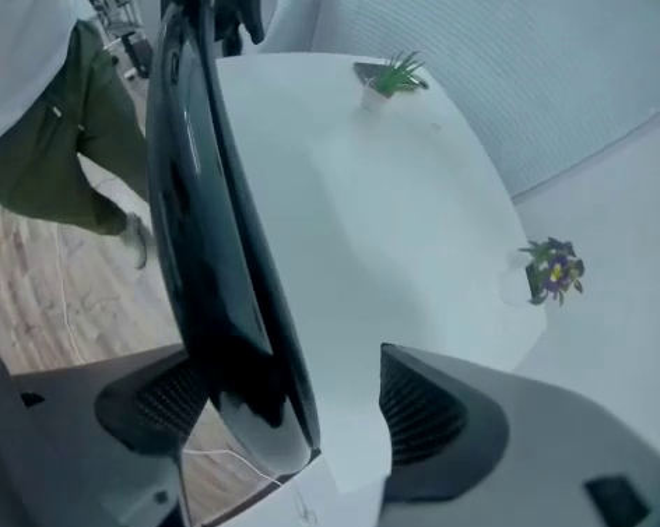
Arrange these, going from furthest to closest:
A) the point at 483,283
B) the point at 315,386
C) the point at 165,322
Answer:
the point at 165,322 > the point at 483,283 > the point at 315,386

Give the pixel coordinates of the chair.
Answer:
[202, 186]

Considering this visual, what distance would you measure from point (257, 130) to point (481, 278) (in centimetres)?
43.7

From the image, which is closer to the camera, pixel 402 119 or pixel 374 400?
pixel 374 400

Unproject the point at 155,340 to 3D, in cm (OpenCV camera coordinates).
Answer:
(-83.0, 40.4, 79.8)

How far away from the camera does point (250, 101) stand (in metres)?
0.278

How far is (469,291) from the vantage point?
323 mm

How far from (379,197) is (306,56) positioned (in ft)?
1.208

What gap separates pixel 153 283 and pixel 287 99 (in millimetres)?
1059

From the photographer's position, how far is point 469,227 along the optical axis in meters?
0.346

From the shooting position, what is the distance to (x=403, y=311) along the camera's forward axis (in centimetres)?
28.5

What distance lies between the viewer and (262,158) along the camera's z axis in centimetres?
26.6

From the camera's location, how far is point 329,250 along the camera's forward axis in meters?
0.270

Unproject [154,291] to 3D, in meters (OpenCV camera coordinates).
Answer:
(-0.866, 0.162, 0.835)

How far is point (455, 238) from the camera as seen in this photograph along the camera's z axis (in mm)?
332

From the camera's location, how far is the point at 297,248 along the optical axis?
0.260 m

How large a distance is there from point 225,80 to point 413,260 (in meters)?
0.451
